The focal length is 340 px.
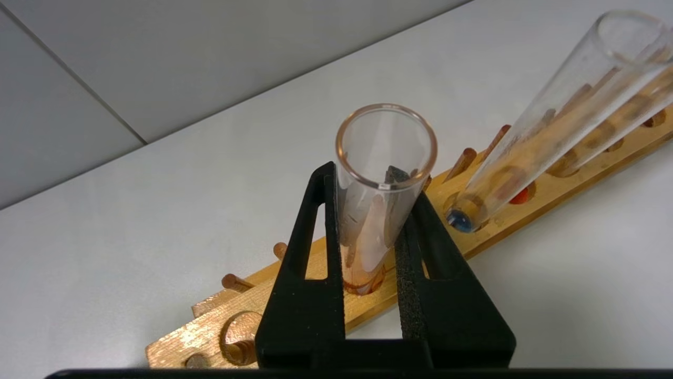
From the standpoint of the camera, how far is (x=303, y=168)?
285 millimetres

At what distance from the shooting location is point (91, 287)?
0.255 meters

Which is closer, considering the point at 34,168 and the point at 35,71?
the point at 35,71

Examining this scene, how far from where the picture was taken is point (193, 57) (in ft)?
0.843

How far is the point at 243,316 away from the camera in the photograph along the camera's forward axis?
15.4 cm

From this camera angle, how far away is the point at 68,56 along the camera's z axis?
217 mm

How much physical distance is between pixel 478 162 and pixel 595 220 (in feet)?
0.426

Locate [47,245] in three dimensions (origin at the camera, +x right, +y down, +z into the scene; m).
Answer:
(-0.232, 0.047, 0.273)

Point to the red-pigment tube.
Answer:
(376, 194)

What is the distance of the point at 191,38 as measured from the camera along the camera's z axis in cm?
24.4

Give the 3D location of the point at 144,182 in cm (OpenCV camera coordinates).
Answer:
(-16.2, -0.4, 29.0)

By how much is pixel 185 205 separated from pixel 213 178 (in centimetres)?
3.1

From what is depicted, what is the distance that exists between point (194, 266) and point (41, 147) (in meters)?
0.152

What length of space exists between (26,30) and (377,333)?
11.16 inches

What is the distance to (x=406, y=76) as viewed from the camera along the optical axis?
319mm

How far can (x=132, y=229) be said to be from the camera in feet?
0.894

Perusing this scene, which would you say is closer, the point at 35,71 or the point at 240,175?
the point at 35,71

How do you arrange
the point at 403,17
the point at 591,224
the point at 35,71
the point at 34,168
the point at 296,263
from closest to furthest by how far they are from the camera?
the point at 296,263, the point at 35,71, the point at 591,224, the point at 34,168, the point at 403,17
